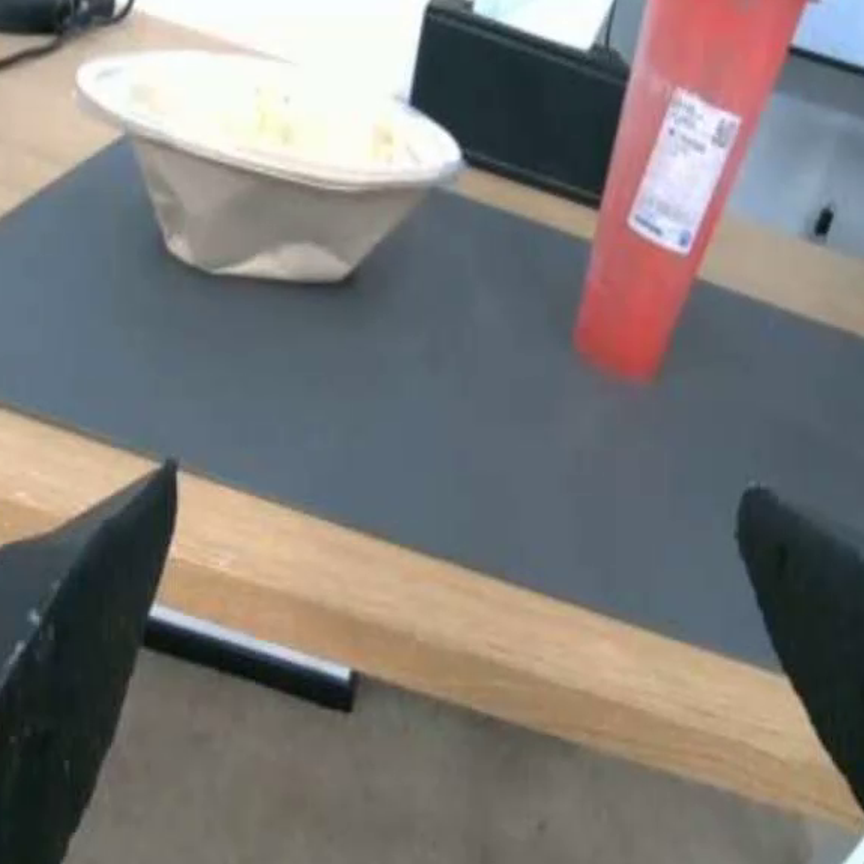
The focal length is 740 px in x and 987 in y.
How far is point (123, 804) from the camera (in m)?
1.145
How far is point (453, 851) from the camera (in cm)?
121.3
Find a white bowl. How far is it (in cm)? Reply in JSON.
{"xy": [281, 172], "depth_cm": 34.1}
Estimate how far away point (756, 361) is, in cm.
51.5
